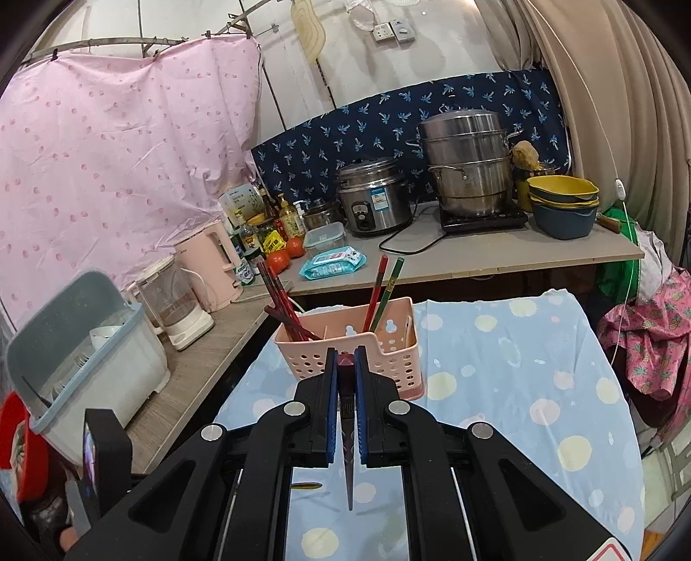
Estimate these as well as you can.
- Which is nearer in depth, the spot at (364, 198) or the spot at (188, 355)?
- the spot at (188, 355)
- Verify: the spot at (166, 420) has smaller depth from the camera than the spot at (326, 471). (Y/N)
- N
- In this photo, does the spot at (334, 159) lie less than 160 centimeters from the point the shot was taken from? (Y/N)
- Y
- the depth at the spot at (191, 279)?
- 68.9 centimeters
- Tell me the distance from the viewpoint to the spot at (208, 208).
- 97.8 centimeters
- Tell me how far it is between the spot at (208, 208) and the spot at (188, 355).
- 67.6 centimeters
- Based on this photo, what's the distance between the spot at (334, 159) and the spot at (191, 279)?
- 79.1 centimeters
